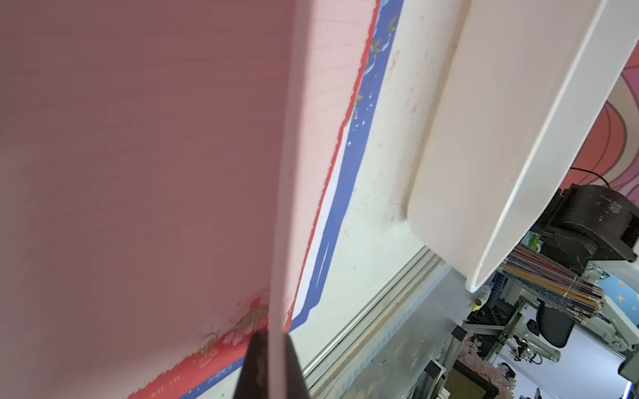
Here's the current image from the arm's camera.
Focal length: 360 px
What's the z-distance of point (110, 220) from the camera? Report lengths in centimeters. No need to be exact.
=> 12
Guess how far point (500, 150) is from the lens. Report lengths in centimeters. No need to be exact.
=> 24
Range to point (603, 306)? Report lengths in centimeters. No need to be exact.
=> 95
